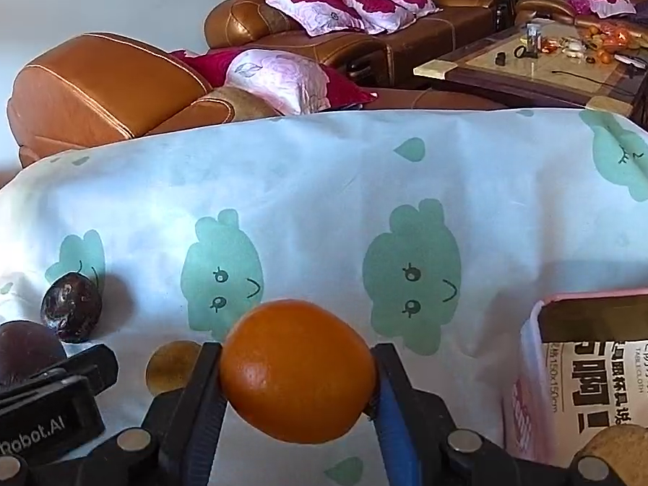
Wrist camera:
Question: After turning the image a quarter turn counterclockwise, would the orange @ (298, 374) sit below or above the dark fruit @ (70, 309)? Answer in JSON.
Answer: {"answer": "above"}

Question: If I'm looking into the lens and want the orange @ (298, 374) moved next to the dark fruit @ (70, 309), do I move it to my right or left? Answer in JSON.
Answer: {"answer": "right"}

